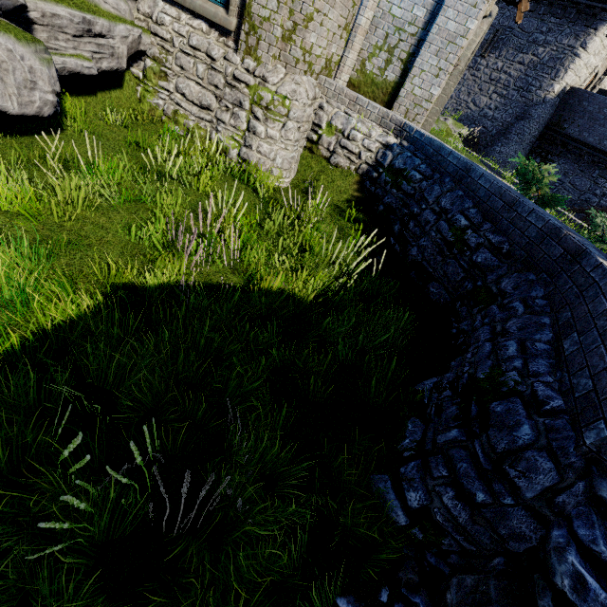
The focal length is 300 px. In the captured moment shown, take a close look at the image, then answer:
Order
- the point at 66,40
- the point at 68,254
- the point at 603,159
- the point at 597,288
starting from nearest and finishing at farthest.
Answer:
the point at 597,288
the point at 68,254
the point at 66,40
the point at 603,159

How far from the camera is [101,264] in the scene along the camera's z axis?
429 cm

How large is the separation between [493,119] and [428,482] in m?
30.7

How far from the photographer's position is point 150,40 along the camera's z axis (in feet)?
25.3

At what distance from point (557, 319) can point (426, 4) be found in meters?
9.08

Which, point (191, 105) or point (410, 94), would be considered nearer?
point (191, 105)

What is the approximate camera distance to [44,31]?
5.83 metres

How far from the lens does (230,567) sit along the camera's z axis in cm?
235

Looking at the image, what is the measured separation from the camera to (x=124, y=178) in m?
5.95

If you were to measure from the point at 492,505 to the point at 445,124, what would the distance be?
20455 millimetres

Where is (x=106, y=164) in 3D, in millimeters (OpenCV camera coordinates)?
(-3977, -2808, 6133)

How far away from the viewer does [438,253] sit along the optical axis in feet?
20.0

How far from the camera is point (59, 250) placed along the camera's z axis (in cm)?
418

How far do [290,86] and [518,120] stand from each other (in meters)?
24.8

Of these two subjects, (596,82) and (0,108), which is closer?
(0,108)

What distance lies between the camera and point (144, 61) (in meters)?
8.09

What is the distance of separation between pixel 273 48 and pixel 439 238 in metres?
5.84

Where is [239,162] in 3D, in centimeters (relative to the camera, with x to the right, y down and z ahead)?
(-176, -387, 834)

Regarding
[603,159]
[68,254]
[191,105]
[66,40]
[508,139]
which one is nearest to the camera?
[68,254]

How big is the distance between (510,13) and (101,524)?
3518 centimetres

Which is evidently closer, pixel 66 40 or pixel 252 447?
pixel 252 447

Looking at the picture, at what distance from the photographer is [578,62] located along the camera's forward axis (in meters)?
20.5

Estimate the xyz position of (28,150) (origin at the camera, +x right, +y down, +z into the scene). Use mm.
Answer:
(-5001, -2790, 5527)
